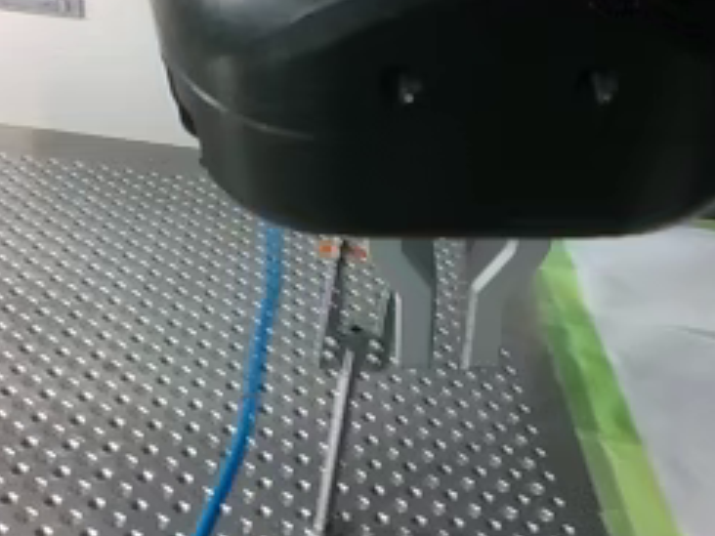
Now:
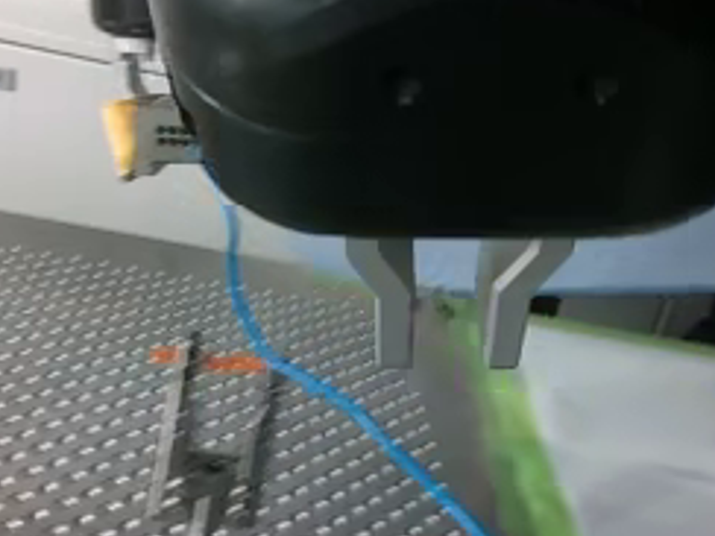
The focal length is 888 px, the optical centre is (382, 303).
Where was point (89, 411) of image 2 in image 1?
[218, 303]
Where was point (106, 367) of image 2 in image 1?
[224, 267]
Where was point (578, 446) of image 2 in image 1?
[620, 315]
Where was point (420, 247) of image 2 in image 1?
hidden
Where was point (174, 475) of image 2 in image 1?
[330, 336]
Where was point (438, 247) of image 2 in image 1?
hidden
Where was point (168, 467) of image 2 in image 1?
[326, 330]
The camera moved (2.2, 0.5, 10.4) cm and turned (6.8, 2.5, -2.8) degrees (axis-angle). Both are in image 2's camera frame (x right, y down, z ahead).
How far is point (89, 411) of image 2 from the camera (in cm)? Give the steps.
Match in image 1: (218, 303)
Lens distortion: small
Without the rotation = (218, 303) rotated by (-6.8, -2.5, 2.8) degrees = (174, 400)
Shift in x = 174 - 89 = 85 px
Pixels from centre = 174 - 382 = -208 px
Depth = (focal length * move right - pixels from centre * move ahead) / shift = (888 * 2.2 - (-208) * 10.4) / 85 = (1953.6 - (-2163.2)) / 85 = 4116.8 / 85 = 48.4 cm
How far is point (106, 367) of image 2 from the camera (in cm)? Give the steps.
Match in image 1: (224, 267)
Lens distortion: small
Without the rotation = (224, 267) rotated by (-6.8, -2.5, 2.8) degrees = (183, 364)
Shift in x = 183 - 106 = 77 px
Pixels from centre = 183 - 382 = -199 px
Depth = (focal length * move right - pixels from centre * move ahead) / shift = (888 * 2.2 - (-199) * 10.4) / 77 = (1953.6 - (-2069.6)) / 77 = 4023.2 / 77 = 52.2 cm
